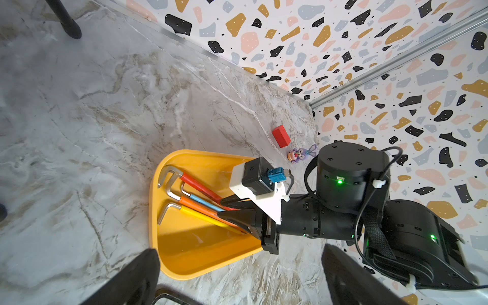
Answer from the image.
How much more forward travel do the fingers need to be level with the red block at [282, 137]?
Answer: Around 16.5 inches.
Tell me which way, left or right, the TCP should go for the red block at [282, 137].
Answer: Right.
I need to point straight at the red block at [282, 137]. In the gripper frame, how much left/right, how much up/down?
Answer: Right by 4.8 inches and down by 3.5 inches.
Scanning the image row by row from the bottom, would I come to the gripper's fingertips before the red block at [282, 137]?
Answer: Yes.
